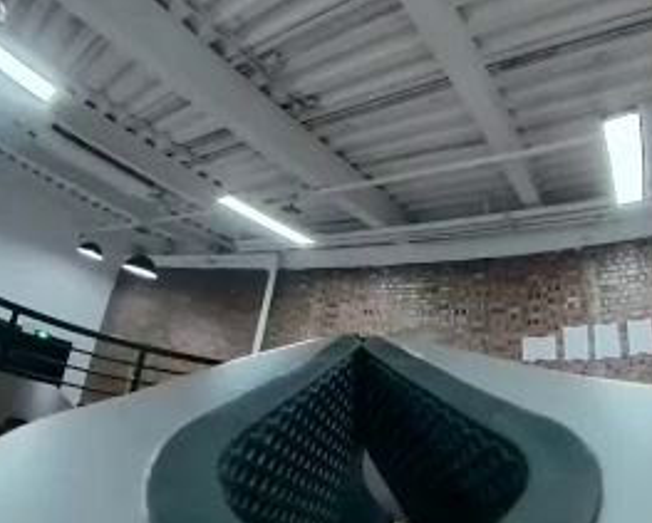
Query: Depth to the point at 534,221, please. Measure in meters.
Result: About 3.351 meters.
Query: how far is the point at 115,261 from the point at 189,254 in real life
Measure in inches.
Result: About 81.1 inches.
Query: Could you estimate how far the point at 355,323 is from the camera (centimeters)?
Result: About 460.7 centimeters.
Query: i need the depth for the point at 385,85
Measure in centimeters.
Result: About 239.4 centimeters.
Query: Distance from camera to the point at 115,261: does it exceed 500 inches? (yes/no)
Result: No.
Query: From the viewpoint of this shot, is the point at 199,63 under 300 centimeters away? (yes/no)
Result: Yes.
